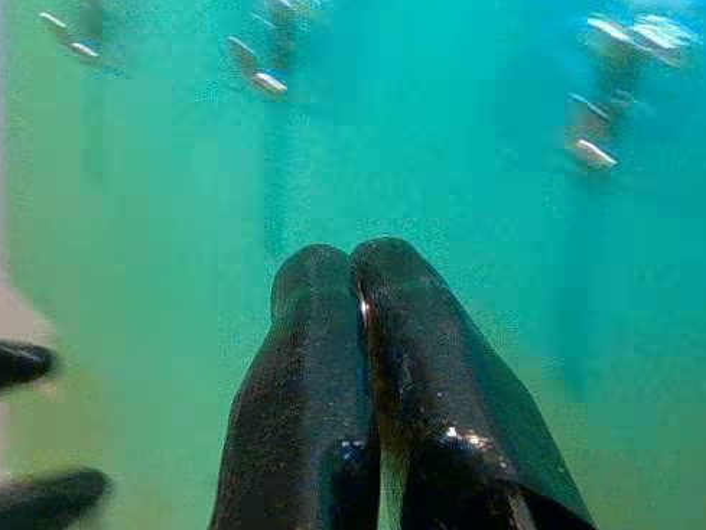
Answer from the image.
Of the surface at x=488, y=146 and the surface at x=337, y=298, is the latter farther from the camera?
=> no
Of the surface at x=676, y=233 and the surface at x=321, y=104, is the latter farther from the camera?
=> yes
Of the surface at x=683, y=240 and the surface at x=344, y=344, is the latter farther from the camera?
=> no
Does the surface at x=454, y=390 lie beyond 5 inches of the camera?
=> no
